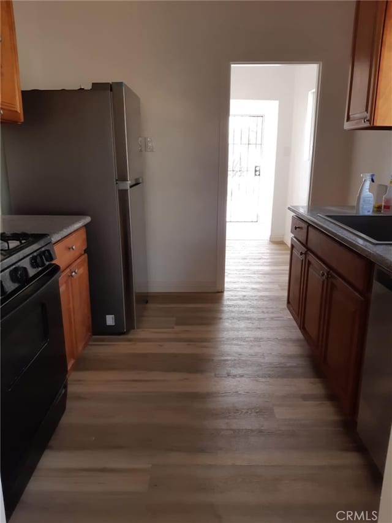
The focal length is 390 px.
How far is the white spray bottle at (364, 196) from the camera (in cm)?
237.3
